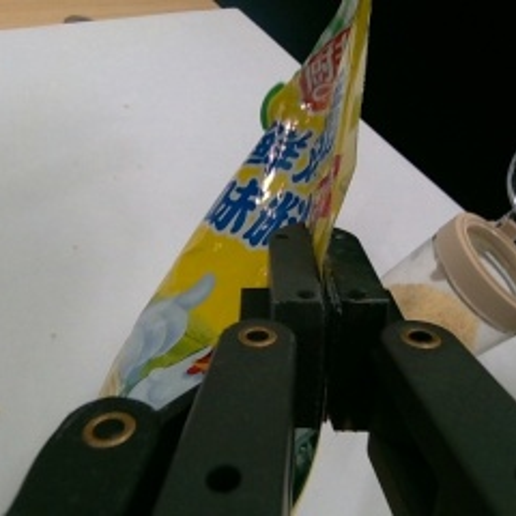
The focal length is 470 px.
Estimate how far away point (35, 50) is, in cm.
31.4
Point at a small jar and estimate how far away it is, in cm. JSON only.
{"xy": [465, 284], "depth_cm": 26.4}
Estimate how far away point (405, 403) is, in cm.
6.5
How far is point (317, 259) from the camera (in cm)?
9.7
